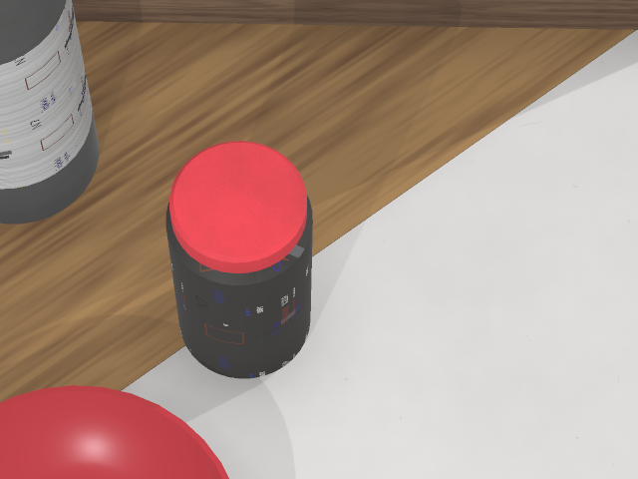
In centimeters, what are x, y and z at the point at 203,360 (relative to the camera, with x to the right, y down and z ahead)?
(-5.9, 6.2, 91.9)

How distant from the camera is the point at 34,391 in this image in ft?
2.90

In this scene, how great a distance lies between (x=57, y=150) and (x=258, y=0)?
158 millimetres

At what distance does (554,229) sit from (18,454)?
1.010ft

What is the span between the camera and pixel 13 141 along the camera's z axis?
2.922 ft

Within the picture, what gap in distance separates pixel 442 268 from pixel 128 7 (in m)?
0.23

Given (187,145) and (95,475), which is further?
(187,145)

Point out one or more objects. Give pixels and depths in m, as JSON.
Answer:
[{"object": "jar", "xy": [241, 257], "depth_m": 0.807}]

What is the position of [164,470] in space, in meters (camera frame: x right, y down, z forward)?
(-0.076, 0.114, 0.890)

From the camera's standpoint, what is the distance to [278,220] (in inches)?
32.10

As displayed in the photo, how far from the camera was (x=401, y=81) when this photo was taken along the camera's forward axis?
1.01m

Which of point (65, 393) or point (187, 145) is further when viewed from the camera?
point (187, 145)

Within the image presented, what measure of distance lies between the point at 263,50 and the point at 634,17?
0.689 feet

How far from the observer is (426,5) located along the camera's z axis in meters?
1.01

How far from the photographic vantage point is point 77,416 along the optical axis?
0.89 m

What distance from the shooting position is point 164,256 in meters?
0.96

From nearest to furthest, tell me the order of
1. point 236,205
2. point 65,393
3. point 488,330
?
point 236,205 < point 65,393 < point 488,330

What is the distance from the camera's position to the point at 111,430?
0.89 metres
